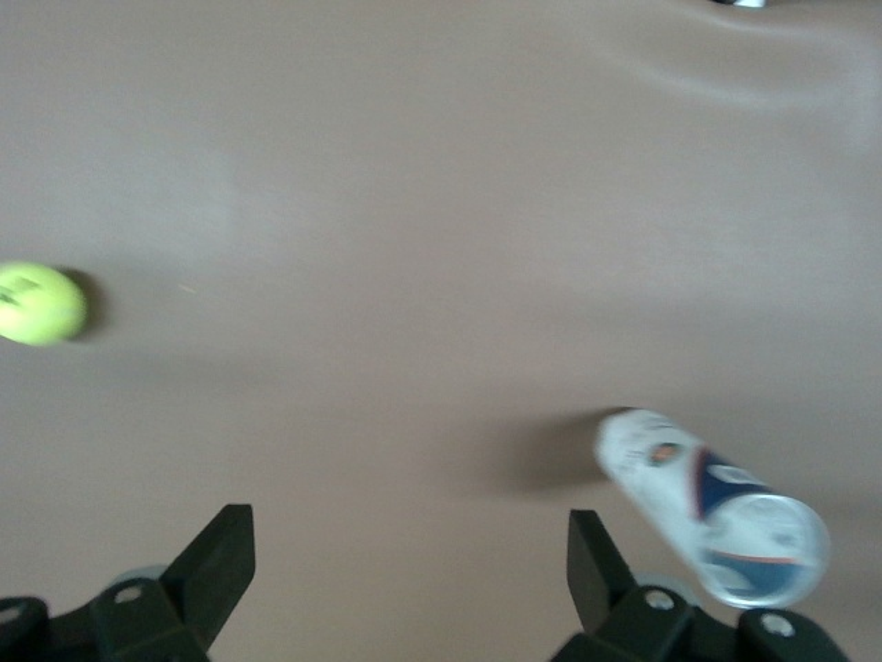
the can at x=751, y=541 sideways distance from gripper:
Right 20.5 cm.
the can approach-axis distance ahead of gripper:
16.7 cm.
